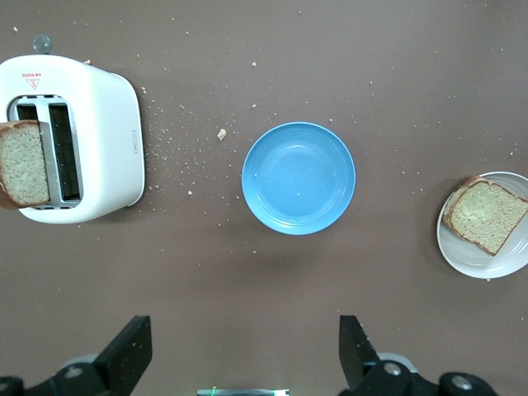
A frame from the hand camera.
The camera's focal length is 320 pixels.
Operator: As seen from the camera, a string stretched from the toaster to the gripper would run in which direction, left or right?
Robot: Right.
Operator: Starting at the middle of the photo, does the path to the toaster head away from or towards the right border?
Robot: Away from.
